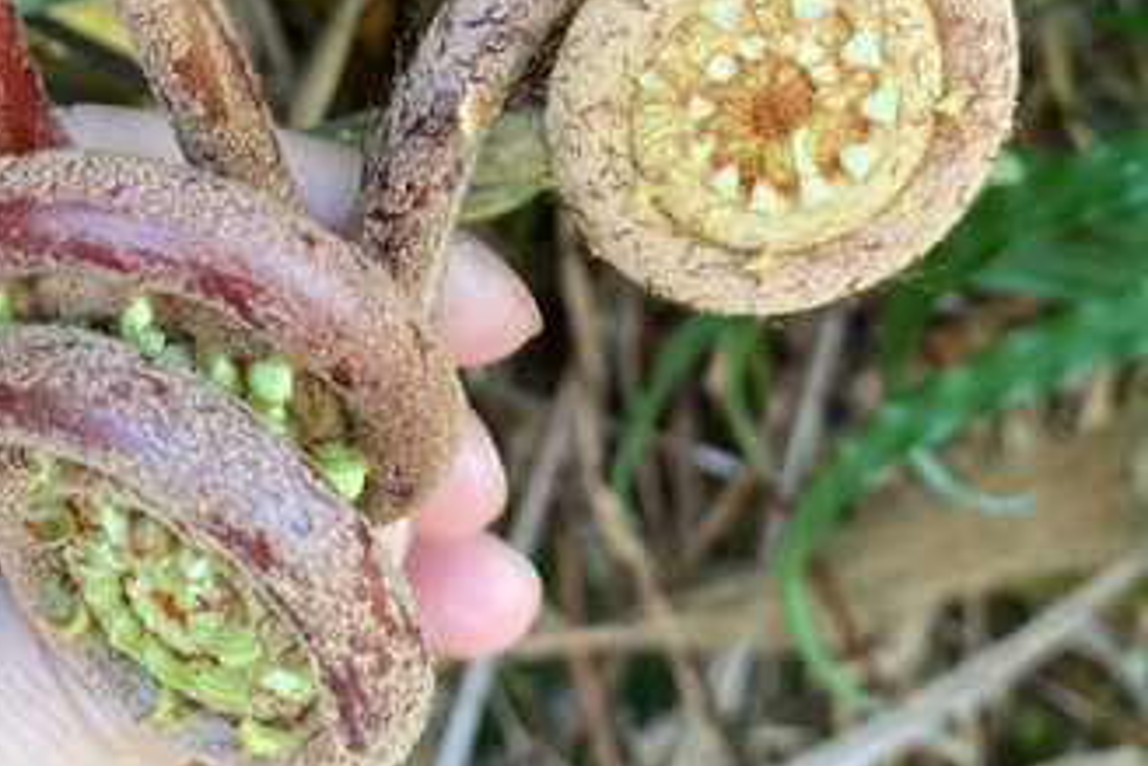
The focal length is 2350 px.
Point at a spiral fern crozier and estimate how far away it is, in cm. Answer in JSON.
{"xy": [726, 64], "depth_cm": 24.2}
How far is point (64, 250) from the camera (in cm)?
23.2
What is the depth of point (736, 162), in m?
0.24
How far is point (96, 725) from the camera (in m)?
0.27
